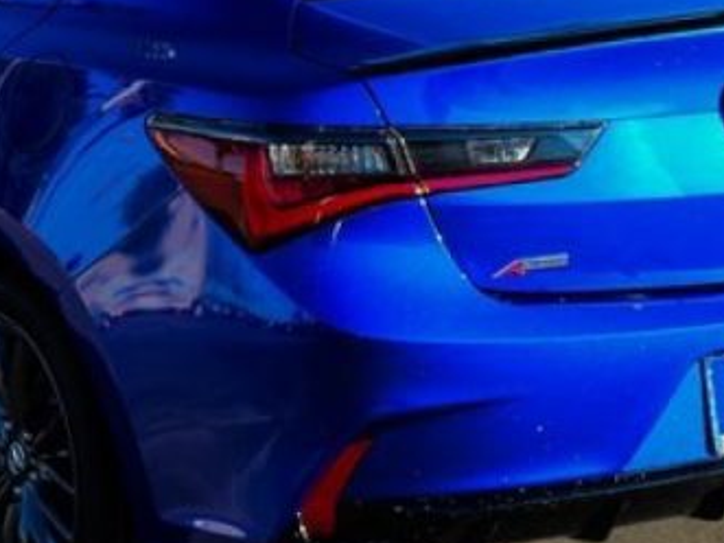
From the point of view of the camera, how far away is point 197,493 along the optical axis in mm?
4579

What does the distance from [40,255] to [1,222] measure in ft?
0.48

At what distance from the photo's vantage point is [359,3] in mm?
4742

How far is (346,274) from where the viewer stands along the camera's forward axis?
4.37 meters

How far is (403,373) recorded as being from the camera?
4372mm

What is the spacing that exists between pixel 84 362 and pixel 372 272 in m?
0.66

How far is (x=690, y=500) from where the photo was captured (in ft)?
15.2

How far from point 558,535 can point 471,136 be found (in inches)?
27.4

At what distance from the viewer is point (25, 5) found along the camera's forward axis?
5.13 m

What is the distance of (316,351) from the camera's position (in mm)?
4365

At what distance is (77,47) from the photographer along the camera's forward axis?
194 inches

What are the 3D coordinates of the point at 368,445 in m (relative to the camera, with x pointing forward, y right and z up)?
(4.40, 0.01, -0.29)

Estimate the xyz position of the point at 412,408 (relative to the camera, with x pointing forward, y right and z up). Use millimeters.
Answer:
(4390, 82, -224)

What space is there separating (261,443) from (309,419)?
11 centimetres

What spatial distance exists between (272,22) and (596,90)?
1.92ft

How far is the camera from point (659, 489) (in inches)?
180

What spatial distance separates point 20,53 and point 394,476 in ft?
3.89

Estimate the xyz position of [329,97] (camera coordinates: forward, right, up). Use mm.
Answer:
(4423, -54, 288)
